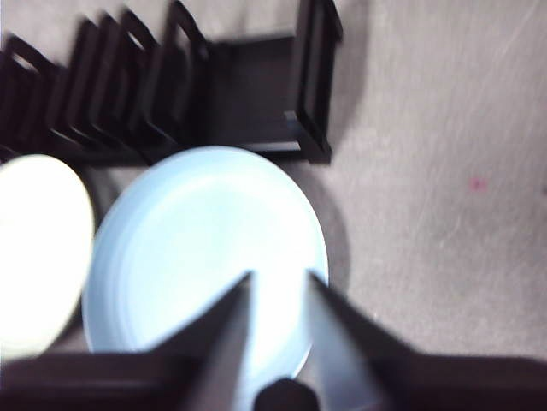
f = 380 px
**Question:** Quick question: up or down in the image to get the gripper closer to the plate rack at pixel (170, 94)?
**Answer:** up

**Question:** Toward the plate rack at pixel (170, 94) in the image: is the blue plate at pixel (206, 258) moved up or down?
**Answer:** up

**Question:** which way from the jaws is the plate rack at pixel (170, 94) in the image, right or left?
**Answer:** left

